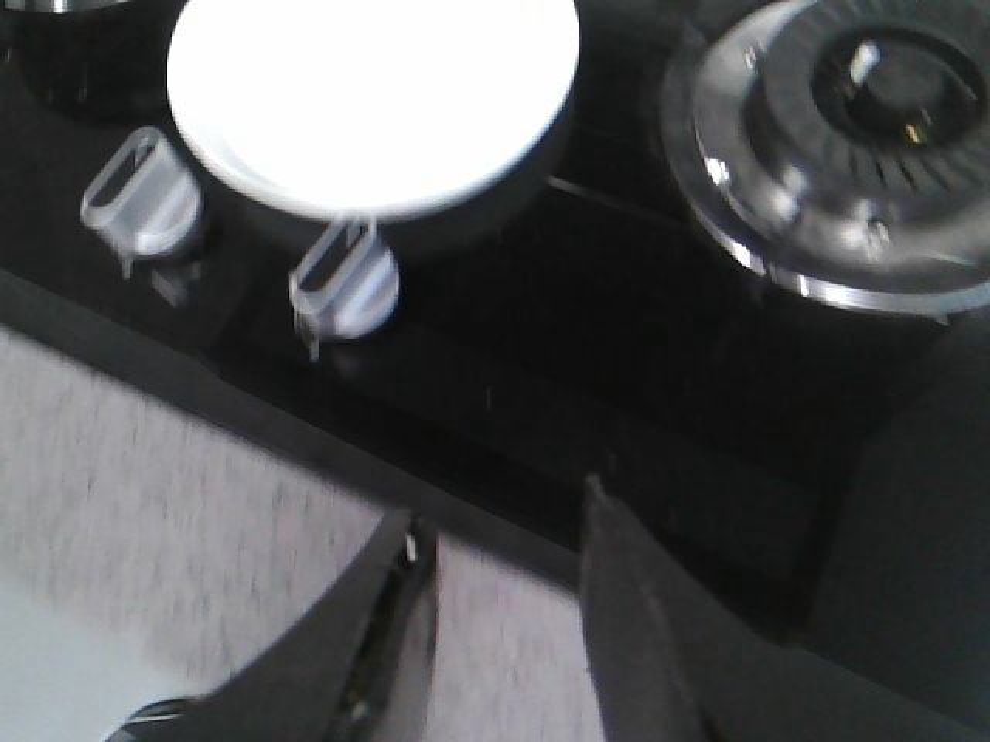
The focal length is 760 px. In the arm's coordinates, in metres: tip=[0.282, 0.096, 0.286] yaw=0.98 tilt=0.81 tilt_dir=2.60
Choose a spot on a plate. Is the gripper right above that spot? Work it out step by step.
Plate: at (331, 108)
Where the gripper would land: (537, 650)
Offset right in the picture ~ -0.084 m
Offset up in the picture ~ 0.237 m
Picture right, in the arm's axes = (cos(yaw), sin(yaw)) = (cos(0.98), sin(0.98)) = (0.557, 0.830)
Picture up, in the arm's axes = (-sin(yaw), cos(yaw)) = (-0.830, 0.557)
Move = offset right * picture right + offset up * picture up = -0.084 * (0.557, 0.830) + 0.237 * (-0.830, 0.557) = (-0.243, 0.062) m
Goal = tip + move = (0.282, 0.096) + (-0.243, 0.062) = (0.039, 0.158) m
Distance to move = sqrt((-0.243)**2 + 0.062**2) = 0.251 m
Lined up (within 0.02 m)? 0.251 >= 0.02, so no
